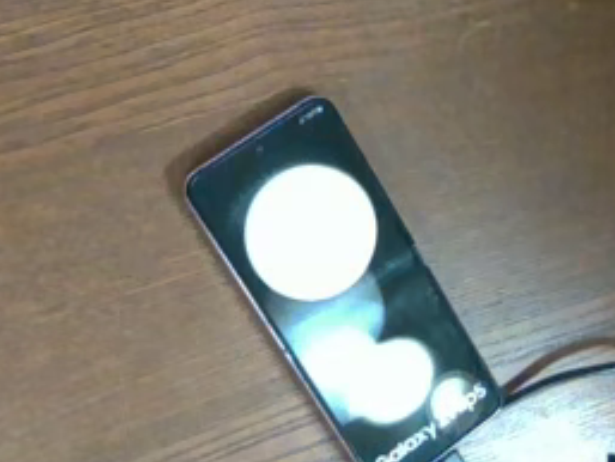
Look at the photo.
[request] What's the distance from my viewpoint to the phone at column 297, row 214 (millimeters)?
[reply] 317 millimeters
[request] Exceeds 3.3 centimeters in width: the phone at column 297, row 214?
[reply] yes
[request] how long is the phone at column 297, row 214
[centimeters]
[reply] 16 centimeters
